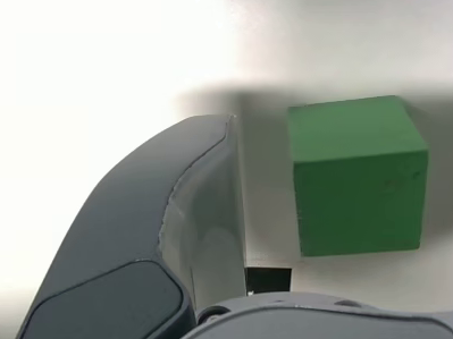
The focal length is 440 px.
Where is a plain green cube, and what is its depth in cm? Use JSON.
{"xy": [359, 149], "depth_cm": 13.3}
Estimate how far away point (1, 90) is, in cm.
17.1
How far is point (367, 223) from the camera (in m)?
0.143
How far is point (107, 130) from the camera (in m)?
0.178
